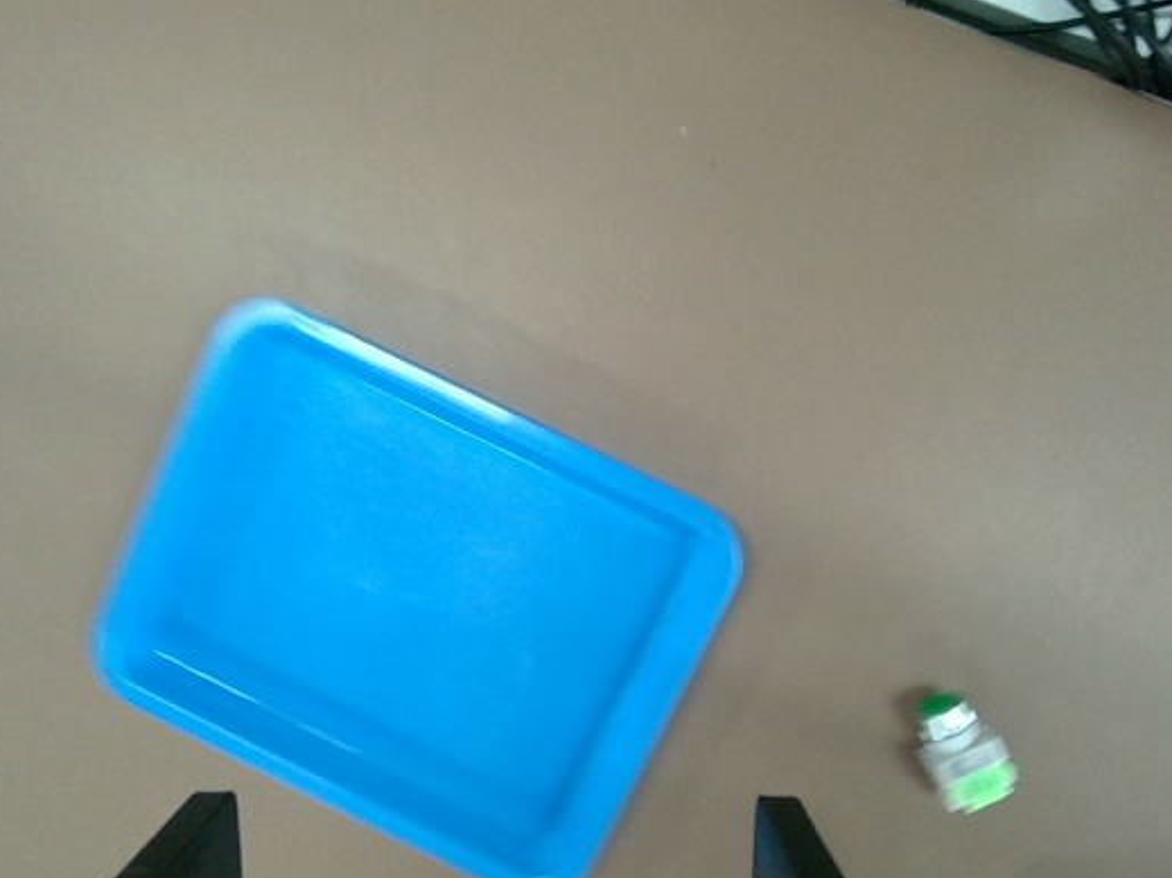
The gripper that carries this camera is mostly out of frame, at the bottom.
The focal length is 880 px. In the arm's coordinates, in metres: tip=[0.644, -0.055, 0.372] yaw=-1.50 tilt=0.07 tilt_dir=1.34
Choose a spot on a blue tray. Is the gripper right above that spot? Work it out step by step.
Blue tray: at (396, 594)
Going straight down, the gripper lands at: (578, 577)
Offset right in the picture ~ -0.113 m
Offset up in the picture ~ -0.010 m
Picture right, in the arm's axes = (cos(yaw), sin(yaw)) = (cos(-1.50), sin(-1.50)) = (0.071, -0.997)
Picture up, in the arm's axes = (-sin(yaw), cos(yaw)) = (0.997, 0.071)
Move = offset right * picture right + offset up * picture up = -0.113 * (0.071, -0.997) + (-0.010) * (0.997, 0.071) = (-0.018, 0.112) m
Goal = tip + move = (0.644, -0.055) + (-0.018, 0.112) = (0.626, 0.057) m
Distance to move = sqrt((-0.018)**2 + 0.112**2) = 0.113 m
Lined up (within 0.02 m)? 0.113 >= 0.02, so no
